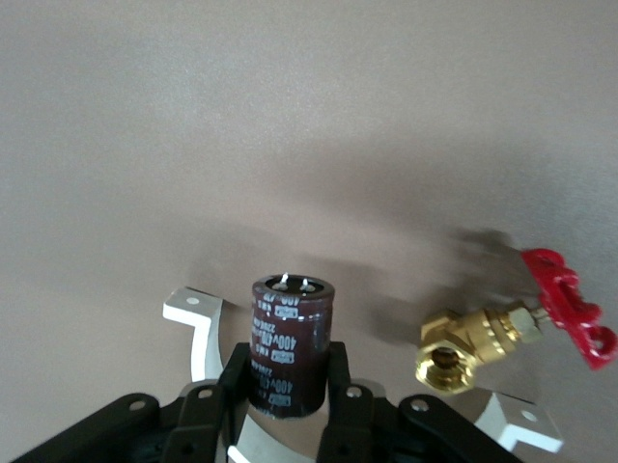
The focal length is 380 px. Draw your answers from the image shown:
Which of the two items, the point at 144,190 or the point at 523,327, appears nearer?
the point at 523,327

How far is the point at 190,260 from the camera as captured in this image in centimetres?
20.4

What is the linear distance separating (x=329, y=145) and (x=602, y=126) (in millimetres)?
117

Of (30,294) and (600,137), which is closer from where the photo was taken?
(600,137)

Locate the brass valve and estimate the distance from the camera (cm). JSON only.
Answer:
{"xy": [473, 341], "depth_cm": 16.0}

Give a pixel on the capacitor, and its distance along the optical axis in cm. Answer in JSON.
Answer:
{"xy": [292, 341], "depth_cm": 12.7}

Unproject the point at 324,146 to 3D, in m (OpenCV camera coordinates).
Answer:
(0.006, -0.043, 0.179)

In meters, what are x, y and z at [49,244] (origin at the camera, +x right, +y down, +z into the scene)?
(-0.153, 0.005, 0.216)

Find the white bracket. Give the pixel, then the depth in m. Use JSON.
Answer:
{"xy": [194, 319], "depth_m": 0.185}

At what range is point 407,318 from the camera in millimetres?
192

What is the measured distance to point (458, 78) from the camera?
0.163 meters

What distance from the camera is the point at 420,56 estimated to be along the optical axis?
16.4cm

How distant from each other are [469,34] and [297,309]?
136mm

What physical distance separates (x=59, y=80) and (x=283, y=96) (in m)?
0.119

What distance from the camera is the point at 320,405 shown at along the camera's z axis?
140mm

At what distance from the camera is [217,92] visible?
0.181 metres

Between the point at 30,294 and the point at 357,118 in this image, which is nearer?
the point at 357,118

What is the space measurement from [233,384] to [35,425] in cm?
21.6

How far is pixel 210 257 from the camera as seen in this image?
7.94 inches

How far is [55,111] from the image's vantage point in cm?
19.6
